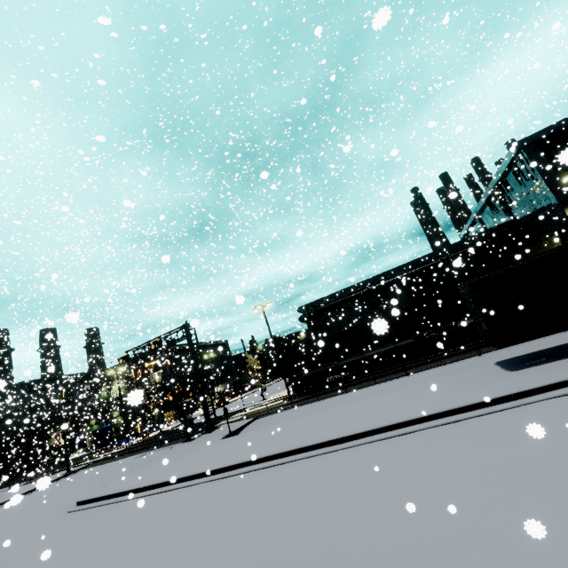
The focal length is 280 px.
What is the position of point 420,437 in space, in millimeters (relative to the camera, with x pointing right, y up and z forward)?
(3946, -4460, 8227)

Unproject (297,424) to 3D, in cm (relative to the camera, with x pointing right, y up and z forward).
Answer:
(68, -700, 1414)

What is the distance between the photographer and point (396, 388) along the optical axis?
1589 centimetres

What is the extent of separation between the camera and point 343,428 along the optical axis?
1084 centimetres

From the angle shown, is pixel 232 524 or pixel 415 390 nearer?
pixel 232 524

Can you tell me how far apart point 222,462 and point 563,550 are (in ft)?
36.4

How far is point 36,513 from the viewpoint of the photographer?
15.7m

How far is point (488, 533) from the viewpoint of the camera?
13.4 feet

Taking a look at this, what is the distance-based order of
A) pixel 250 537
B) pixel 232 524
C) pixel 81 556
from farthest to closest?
1. pixel 81 556
2. pixel 232 524
3. pixel 250 537

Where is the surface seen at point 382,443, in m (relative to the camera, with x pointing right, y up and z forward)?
(3.06, -4.93, 8.78)

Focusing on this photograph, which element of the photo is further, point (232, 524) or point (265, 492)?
point (265, 492)

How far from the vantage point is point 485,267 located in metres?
29.3

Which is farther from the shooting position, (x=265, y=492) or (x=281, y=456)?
(x=281, y=456)

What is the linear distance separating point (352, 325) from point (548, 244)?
77.2 ft

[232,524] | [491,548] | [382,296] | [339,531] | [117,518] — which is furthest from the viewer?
[382,296]

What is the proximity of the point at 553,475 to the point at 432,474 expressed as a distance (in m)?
2.06

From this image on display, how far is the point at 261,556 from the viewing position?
5316 mm

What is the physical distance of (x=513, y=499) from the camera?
4598mm

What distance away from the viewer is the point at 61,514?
44.7ft

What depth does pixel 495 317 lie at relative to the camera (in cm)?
1102

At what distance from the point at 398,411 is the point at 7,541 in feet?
38.4

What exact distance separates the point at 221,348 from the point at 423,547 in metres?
6.17

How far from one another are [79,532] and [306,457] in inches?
339
